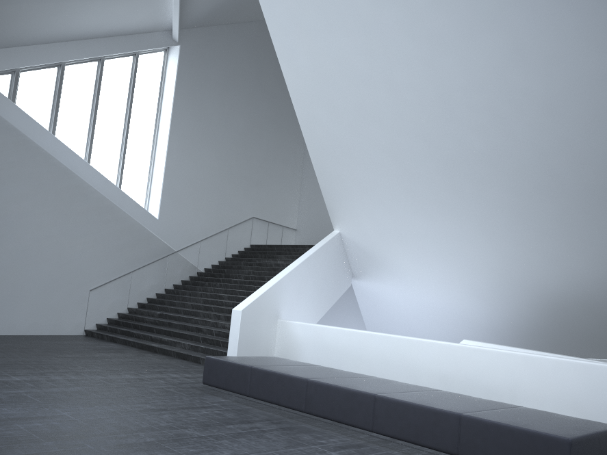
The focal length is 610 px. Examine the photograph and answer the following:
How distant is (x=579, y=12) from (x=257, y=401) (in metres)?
6.96

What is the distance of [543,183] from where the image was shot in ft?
35.5

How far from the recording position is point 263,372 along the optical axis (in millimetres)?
8559

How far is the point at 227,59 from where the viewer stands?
2256cm

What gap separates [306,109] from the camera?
14.6 metres

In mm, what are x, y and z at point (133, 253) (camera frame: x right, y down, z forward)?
(-5223, 804, 18819)

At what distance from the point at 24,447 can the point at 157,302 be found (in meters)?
13.4

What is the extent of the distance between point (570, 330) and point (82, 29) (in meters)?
14.4

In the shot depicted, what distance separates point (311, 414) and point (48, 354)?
272 inches

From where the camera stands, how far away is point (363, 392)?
23.8 feet

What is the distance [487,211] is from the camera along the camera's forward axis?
12.5 metres

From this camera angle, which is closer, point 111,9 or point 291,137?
point 111,9

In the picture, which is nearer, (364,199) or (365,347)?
(365,347)

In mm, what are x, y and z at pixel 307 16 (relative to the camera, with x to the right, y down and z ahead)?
(85, -4233, 12226)

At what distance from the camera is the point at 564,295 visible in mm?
12598

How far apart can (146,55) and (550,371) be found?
52.1ft

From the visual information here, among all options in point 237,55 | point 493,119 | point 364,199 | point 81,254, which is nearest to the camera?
point 493,119

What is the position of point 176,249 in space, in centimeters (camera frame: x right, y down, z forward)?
(-424, 74, 2047)

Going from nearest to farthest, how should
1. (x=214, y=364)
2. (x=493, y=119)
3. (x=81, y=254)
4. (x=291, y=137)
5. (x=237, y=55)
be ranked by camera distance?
(x=214, y=364) < (x=493, y=119) < (x=81, y=254) < (x=237, y=55) < (x=291, y=137)

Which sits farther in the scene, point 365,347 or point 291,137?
point 291,137

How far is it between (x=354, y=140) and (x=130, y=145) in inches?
336

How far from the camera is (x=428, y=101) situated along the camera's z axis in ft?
37.6

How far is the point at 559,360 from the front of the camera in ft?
30.6
